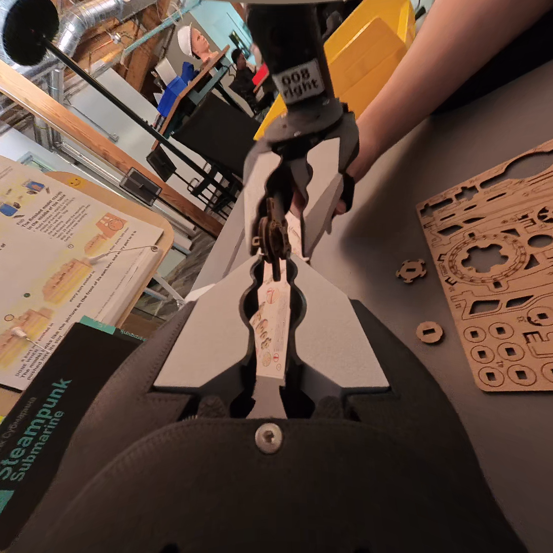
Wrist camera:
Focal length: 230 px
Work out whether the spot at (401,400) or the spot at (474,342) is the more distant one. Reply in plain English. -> The spot at (474,342).
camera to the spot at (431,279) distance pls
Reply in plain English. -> That's 17.9 centimetres.
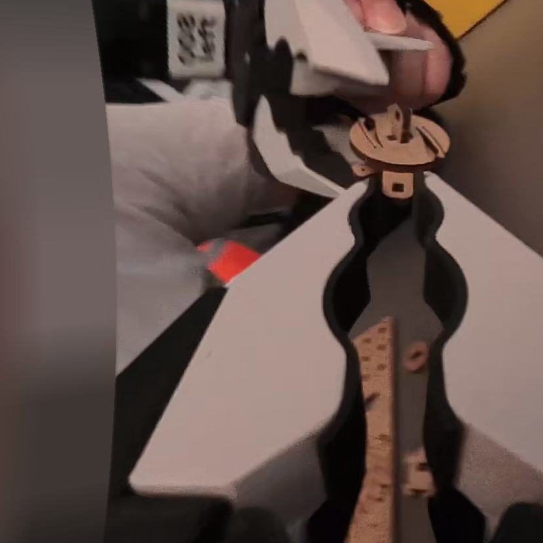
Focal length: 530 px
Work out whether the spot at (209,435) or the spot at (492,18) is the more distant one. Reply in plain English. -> The spot at (492,18).
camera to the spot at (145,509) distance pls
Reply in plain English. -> That's 7.0 centimetres.
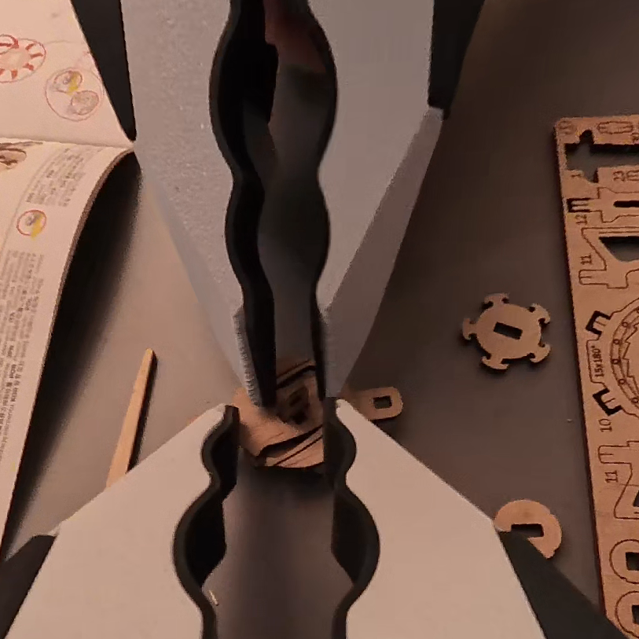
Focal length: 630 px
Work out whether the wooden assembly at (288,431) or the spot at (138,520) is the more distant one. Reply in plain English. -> The wooden assembly at (288,431).
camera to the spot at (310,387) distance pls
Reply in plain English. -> That's 16.5 centimetres.
